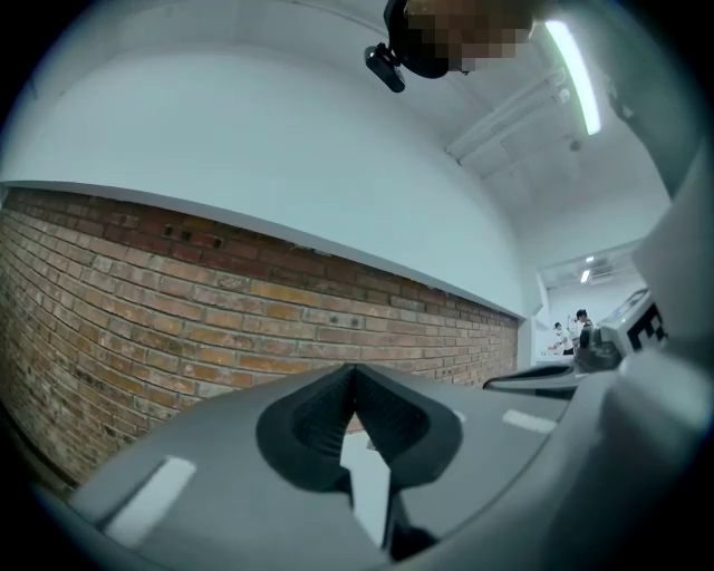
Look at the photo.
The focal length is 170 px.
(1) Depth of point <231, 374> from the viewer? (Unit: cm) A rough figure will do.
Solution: 39 centimeters
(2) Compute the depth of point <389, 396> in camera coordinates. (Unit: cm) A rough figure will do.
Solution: 7 centimeters
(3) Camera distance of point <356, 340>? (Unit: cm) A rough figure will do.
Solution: 61 centimeters
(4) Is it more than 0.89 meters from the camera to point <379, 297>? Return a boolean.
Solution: false
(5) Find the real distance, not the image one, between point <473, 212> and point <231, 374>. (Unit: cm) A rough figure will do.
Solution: 175 centimeters
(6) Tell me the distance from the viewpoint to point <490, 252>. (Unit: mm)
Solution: 1176 millimeters
